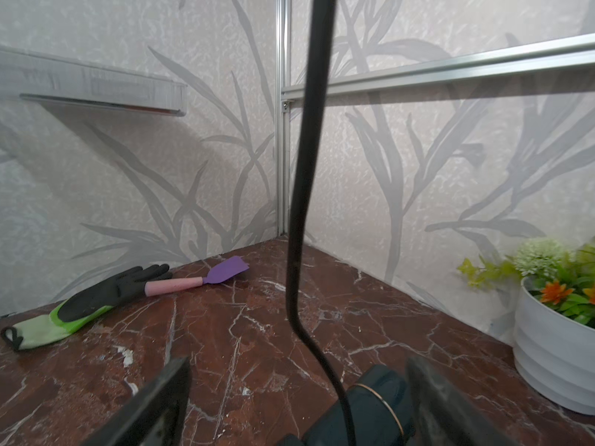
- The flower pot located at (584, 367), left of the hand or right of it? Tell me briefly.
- Right, as far as I can tell.
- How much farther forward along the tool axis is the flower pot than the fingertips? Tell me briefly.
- That'd be 11.9 centimeters.
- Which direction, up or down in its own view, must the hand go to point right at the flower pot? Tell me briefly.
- The answer is down.
